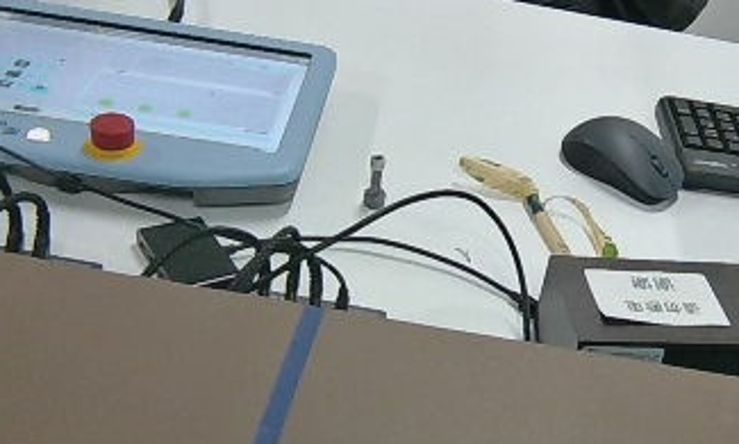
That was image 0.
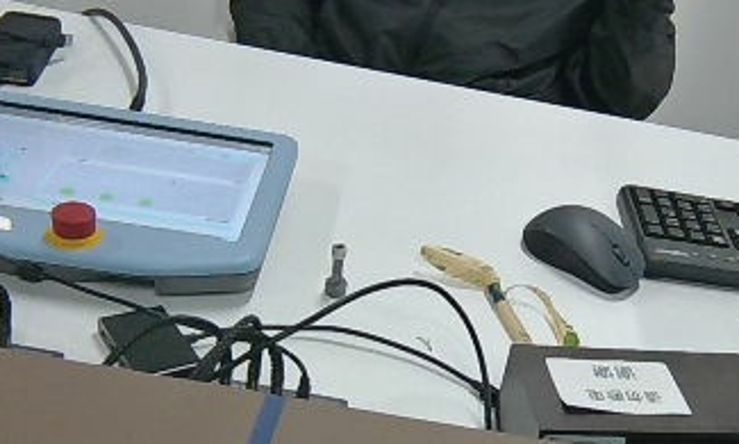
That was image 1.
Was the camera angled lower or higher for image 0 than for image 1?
lower
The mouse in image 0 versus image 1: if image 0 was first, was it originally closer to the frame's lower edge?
no
